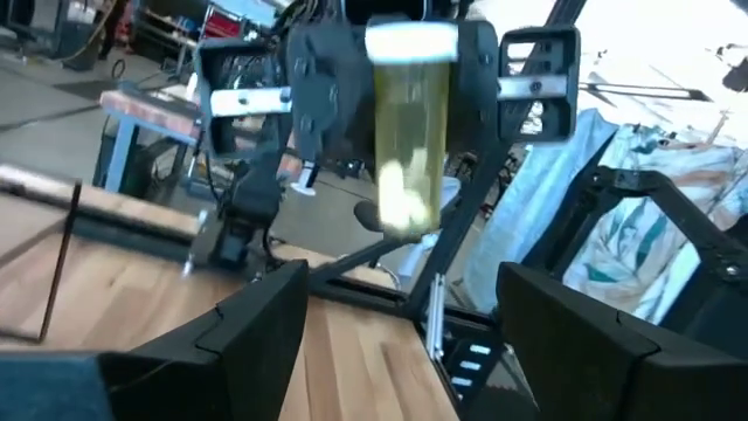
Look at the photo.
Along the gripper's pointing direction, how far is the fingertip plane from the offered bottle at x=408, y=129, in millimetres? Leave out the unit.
44

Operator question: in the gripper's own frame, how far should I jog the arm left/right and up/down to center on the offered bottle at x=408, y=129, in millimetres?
1 to the right and 37 up

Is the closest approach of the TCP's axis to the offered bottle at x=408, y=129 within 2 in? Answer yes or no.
yes

